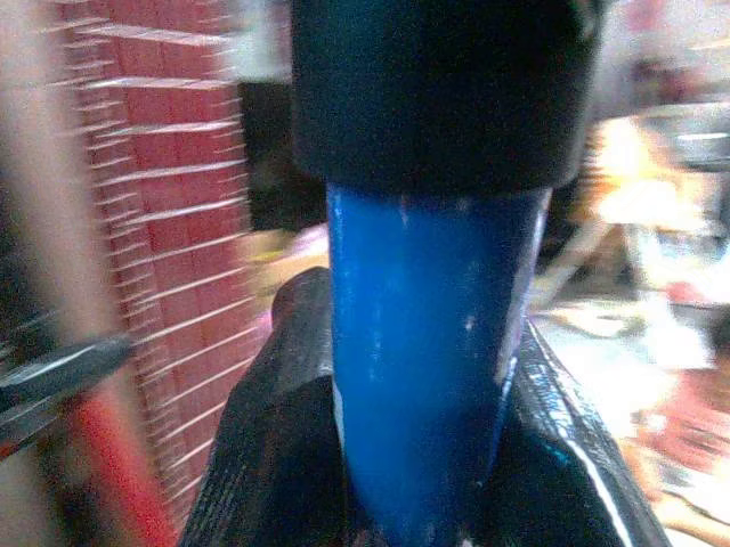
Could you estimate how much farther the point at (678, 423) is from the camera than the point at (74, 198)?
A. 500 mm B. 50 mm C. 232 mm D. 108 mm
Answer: A.
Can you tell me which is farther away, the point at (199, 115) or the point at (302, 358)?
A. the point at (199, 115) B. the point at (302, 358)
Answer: A.
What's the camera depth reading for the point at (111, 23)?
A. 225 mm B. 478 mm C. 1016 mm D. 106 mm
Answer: B.
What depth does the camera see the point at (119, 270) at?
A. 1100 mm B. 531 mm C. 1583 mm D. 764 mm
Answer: B.
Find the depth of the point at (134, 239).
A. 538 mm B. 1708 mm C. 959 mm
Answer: A.
